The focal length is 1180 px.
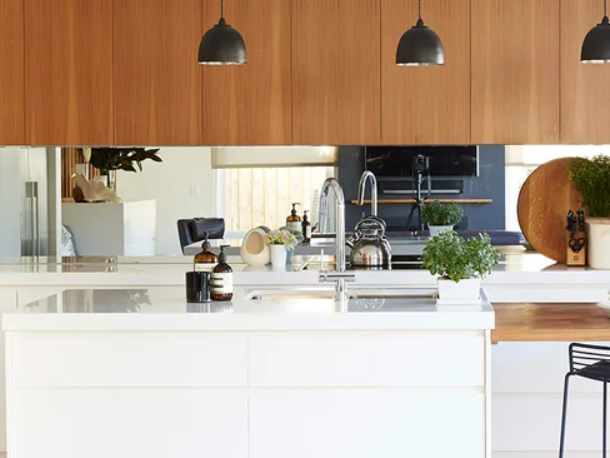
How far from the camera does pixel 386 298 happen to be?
4375 mm

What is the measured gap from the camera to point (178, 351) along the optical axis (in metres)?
4.05

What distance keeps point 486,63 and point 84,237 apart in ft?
7.59

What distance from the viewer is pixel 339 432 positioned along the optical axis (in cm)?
402

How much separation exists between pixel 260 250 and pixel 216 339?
5.67 ft

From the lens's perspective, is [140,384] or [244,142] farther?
[244,142]

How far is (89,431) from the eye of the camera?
13.5ft

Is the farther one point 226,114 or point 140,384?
point 226,114

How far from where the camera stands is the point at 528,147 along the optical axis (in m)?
6.07

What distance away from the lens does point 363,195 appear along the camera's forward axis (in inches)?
242

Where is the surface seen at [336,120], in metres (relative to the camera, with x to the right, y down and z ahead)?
(0.16, -0.53, 5.83)

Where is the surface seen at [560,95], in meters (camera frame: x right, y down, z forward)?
(1.24, -0.65, 5.67)

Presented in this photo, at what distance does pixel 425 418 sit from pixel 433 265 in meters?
0.53

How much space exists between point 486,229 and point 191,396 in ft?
8.39

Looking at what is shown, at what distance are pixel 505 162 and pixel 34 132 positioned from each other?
2.38 metres

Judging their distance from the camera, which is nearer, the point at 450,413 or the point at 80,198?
the point at 450,413

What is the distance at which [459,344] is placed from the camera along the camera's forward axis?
3.95m

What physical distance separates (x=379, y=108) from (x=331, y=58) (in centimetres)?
34

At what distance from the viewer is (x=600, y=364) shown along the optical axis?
3.94 m

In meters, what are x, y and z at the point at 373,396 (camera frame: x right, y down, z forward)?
(0.23, 0.57, 4.00)

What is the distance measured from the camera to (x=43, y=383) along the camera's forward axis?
4.10 meters
